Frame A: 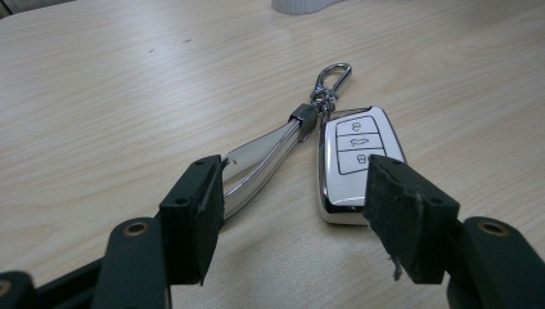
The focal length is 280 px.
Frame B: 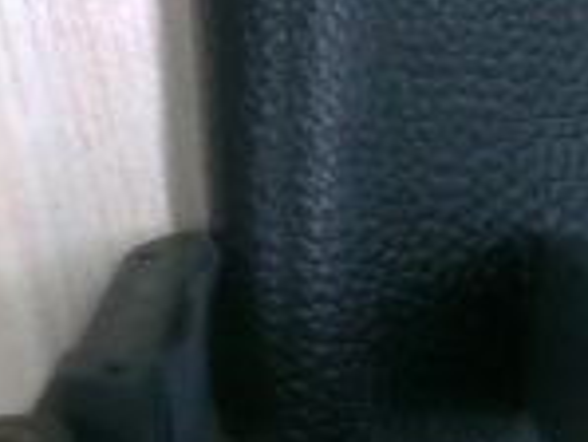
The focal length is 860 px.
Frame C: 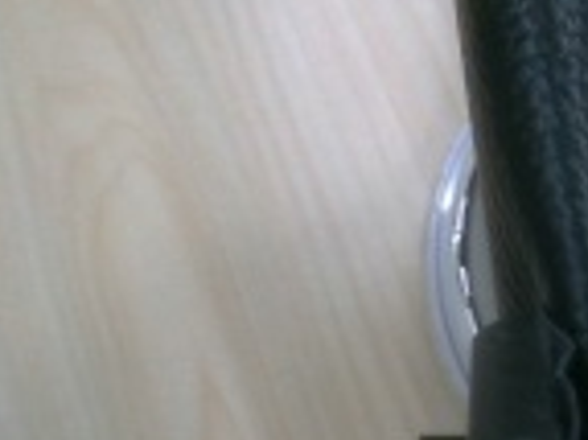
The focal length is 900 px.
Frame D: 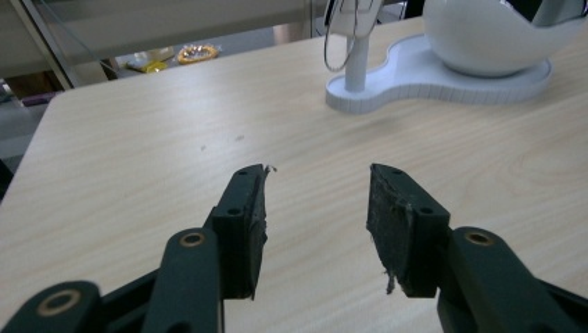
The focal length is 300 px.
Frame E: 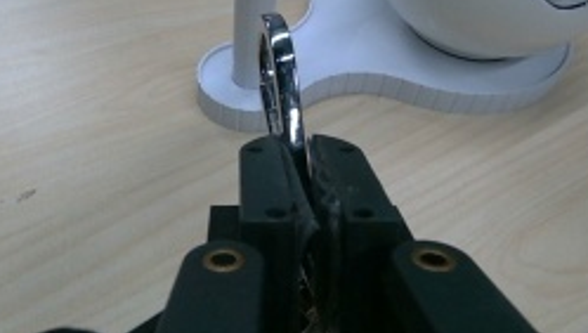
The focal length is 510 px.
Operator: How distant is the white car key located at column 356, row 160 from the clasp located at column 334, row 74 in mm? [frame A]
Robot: 96
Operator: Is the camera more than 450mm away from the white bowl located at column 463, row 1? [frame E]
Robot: no
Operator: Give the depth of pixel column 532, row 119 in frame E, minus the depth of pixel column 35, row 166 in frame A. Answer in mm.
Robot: 139
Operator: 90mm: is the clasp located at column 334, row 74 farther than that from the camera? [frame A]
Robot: yes
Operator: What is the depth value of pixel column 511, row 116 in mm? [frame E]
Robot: 304
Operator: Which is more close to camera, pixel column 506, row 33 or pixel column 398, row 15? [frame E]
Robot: pixel column 506, row 33
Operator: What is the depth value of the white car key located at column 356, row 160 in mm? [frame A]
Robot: 129
